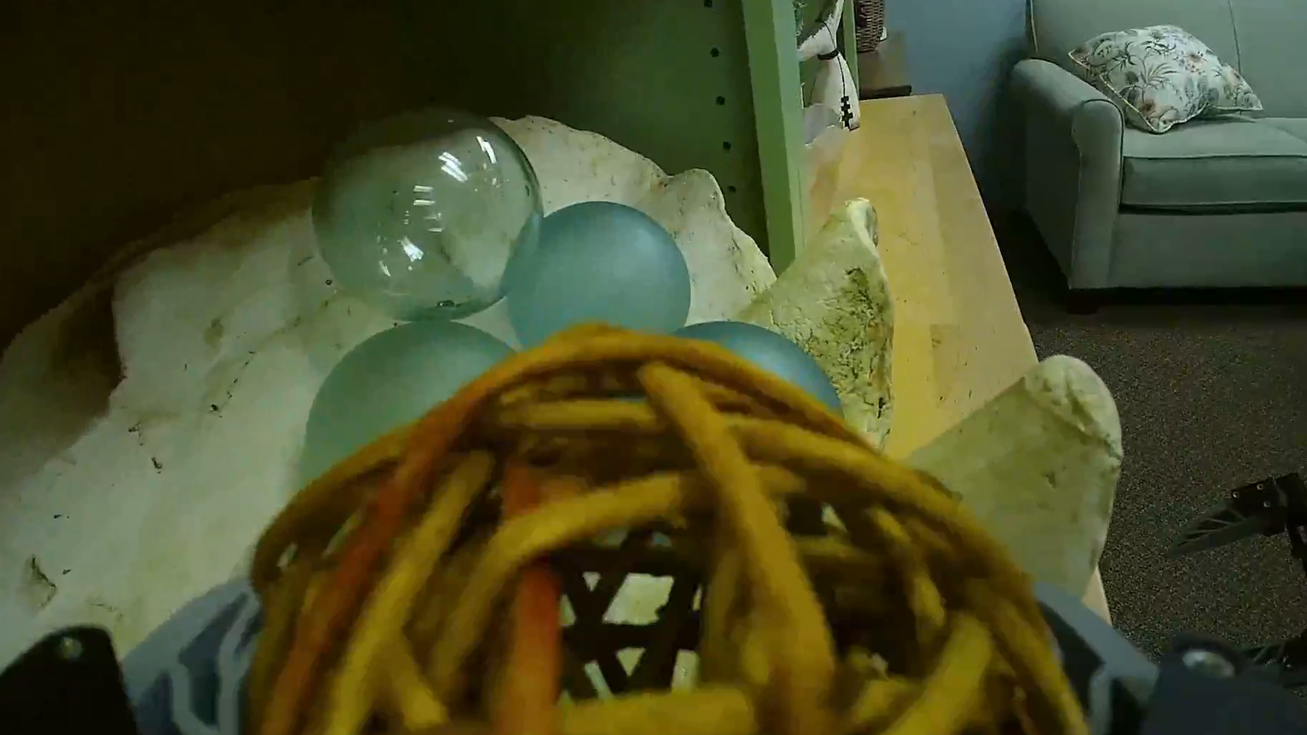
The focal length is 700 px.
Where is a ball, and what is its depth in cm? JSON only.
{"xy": [601, 262], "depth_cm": 32.9}
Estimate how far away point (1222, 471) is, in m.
1.32
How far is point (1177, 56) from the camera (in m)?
1.75
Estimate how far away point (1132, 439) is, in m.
1.46
